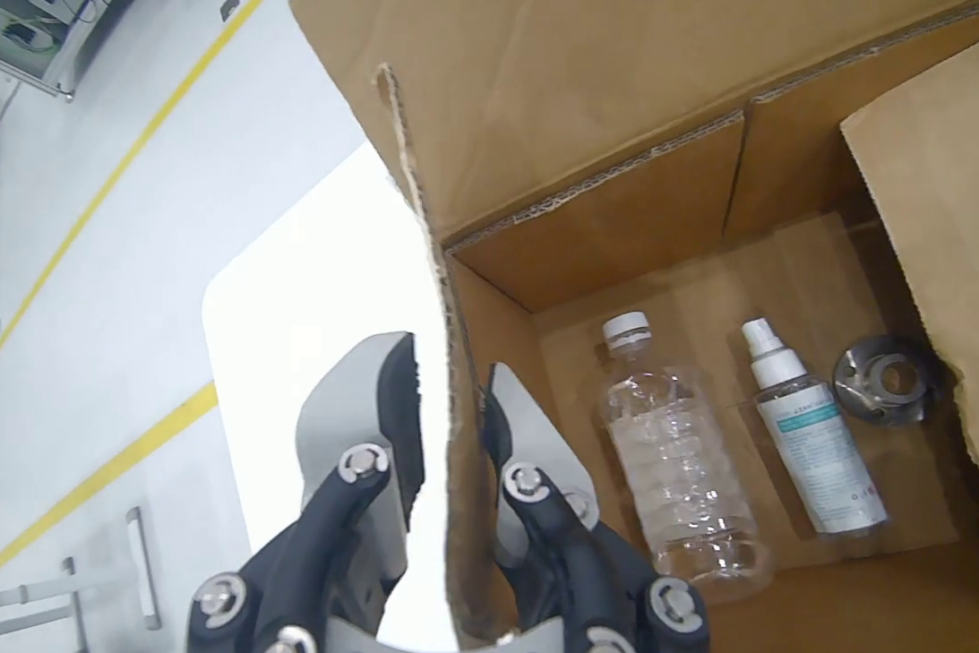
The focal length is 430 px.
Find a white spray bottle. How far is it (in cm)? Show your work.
Location: (811, 443)
Edge pixels: (755, 319), (860, 536)
Size in pixels = √((860 - 755)² + (536 - 319)²) = 241 px
Real size ≈ 14.1 cm
Distance = focal length · real size / size in pixels = 430 · 14.1 / 241 = 25.2 cm
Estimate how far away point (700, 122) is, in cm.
17.8
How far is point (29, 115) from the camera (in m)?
2.737
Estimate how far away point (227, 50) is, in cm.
167.4
